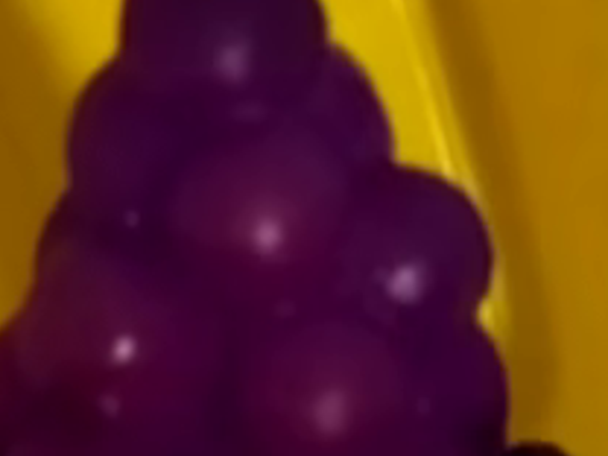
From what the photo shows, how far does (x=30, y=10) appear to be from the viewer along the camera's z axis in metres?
0.267

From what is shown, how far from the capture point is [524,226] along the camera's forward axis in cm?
27.4

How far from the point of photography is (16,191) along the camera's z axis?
27.2 cm

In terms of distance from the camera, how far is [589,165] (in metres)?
0.241

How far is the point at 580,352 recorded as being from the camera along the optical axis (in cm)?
26.3

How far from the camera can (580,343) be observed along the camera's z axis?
26.2 cm

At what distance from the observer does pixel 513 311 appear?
27.9 cm

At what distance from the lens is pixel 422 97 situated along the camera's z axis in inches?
10.80

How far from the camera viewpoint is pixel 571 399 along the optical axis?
0.271m
